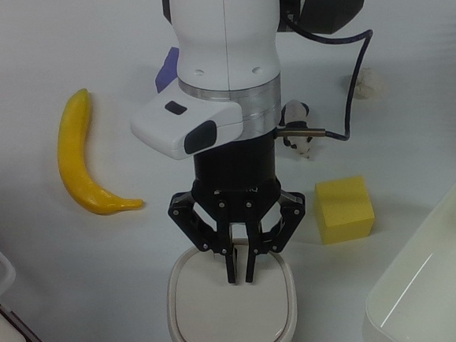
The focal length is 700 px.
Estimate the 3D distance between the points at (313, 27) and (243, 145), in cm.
13.8
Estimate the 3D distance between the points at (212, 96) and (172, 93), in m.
0.041
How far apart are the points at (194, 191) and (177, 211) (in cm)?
2.7
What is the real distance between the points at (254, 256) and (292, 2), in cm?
24.8
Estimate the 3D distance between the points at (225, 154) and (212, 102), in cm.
5.4
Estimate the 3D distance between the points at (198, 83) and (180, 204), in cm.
14.7
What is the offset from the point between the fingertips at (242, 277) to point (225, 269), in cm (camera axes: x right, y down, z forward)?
-1.6, -1.0, -1.4
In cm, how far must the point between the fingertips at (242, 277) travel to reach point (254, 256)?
3.7
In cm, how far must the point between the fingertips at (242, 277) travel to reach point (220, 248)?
5.2
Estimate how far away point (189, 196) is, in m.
0.666
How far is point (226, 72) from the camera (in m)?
0.555
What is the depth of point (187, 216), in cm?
66.9
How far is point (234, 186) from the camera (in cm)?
61.9
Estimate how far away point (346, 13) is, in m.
0.634
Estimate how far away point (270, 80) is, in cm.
57.6
